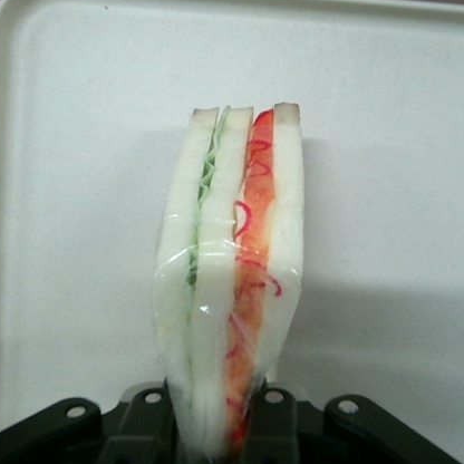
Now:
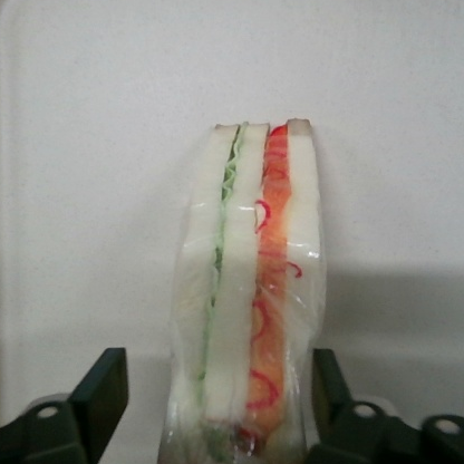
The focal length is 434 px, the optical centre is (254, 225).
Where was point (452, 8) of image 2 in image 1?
[442, 56]
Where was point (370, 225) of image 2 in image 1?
[358, 250]
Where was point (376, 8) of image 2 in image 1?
[373, 51]
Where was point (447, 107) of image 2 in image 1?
[433, 146]
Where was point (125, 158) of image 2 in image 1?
[132, 174]
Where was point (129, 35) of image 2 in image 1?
[144, 59]
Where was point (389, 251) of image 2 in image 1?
[374, 275]
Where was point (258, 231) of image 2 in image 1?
moved
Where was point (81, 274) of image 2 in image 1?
[83, 281]
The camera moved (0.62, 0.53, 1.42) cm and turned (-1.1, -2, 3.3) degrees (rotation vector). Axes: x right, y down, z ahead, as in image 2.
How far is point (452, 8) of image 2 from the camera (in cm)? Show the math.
Same point in image 1: (442, 56)
Lens distortion: small
Without the rotation = (442, 56) rotated by (1.1, 2, -3.3) degrees = (451, 32)
Parallax in y = 32 - 8 = 24 px
Pixels from centre = 32 - 225 = -193 px
Depth = (focal length * move down - pixels from centre * move ahead) / parallax = (434 * 0.53 - (-193) * 1.42) / 24 = (230.02 - (-274.06)) / 24 = 504.08 / 24 = 21.0 cm
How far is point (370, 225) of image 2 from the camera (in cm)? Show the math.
Same point in image 1: (358, 250)
Lens distortion: small
Without the rotation = (358, 250) rotated by (1.1, 2, -3.3) degrees = (375, 235)
Parallax in y = 235 - 225 = 10 px
Pixels from centre = 235 - 225 = 10 px
Depth = (focal length * move down - pixels from centre * move ahead) / parallax = (434 * 0.53 - 10 * 1.42) / 10 = (230.02 - 14.2) / 10 = 215.82 / 10 = 21.6 cm
